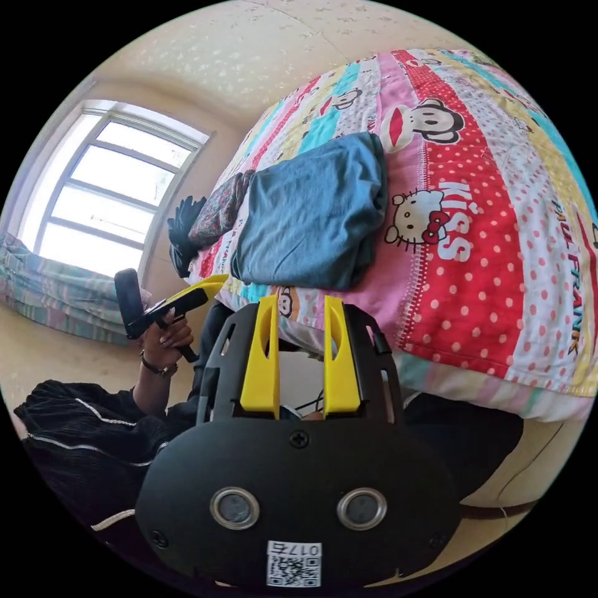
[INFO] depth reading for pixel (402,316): 15.2 centimetres
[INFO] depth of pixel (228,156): 123.7 centimetres
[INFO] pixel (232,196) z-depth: 51.9 centimetres
